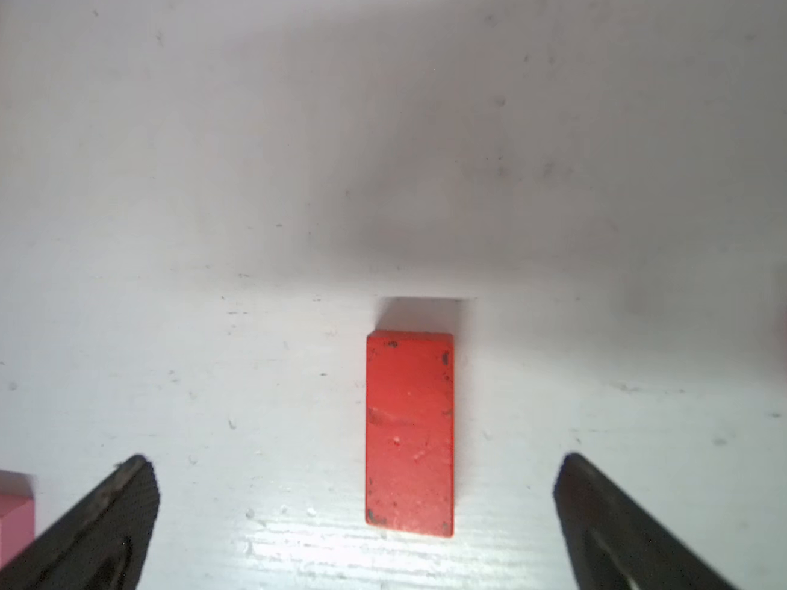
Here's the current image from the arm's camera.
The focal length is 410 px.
<question>Quick check: width of the red brick at pixel (408, 431) (cm)?</question>
<answer>approximately 2.9 cm</answer>
<question>what is distance of the red brick at pixel (408, 431) to the camera
Use cm.</question>
<answer>approximately 13.5 cm</answer>
